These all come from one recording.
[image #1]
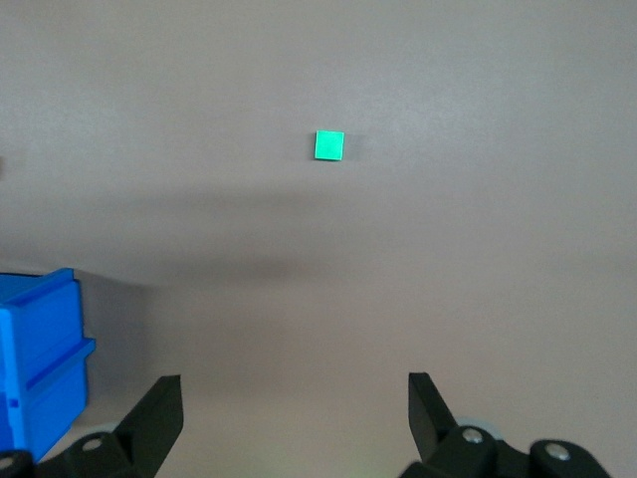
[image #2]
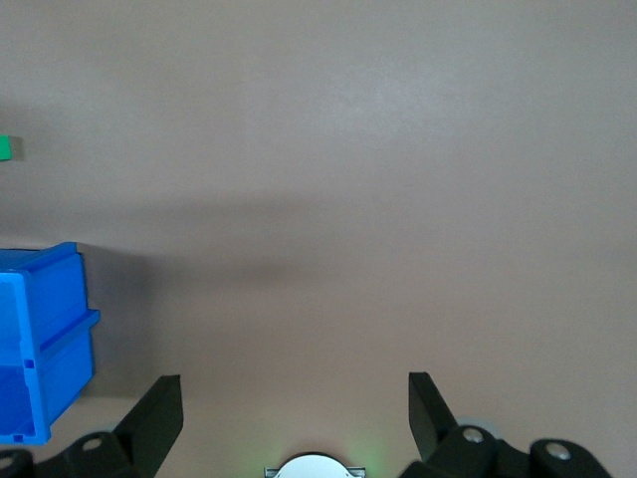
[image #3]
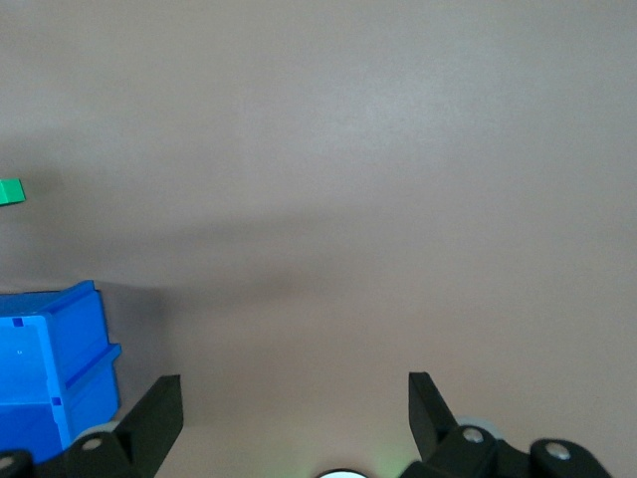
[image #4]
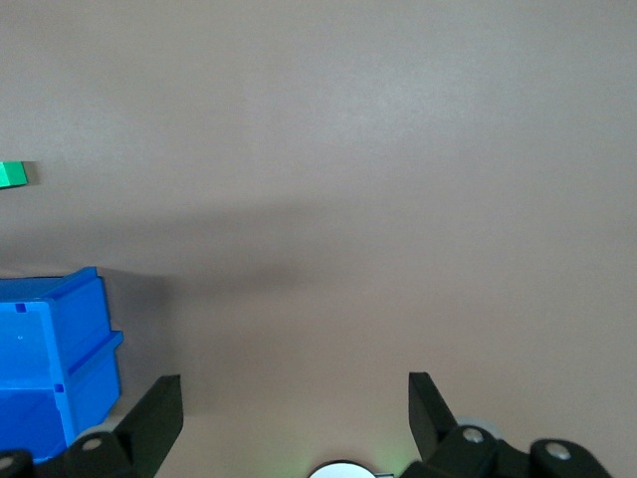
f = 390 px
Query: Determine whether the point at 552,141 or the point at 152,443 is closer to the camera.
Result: That's the point at 152,443.
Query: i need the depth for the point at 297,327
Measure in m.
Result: Somewhere near 0.637 metres.
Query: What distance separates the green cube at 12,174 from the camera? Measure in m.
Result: The camera is 0.566 metres from the green cube at 12,174.
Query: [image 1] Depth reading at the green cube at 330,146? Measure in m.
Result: Maybe 0.494 metres.
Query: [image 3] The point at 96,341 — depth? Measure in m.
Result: Roughly 0.618 metres.
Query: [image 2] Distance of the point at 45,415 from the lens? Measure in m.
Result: The camera is 0.524 metres from the point at 45,415.
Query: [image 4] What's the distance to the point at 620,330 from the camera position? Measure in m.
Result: It's roughly 0.618 metres from the lens.
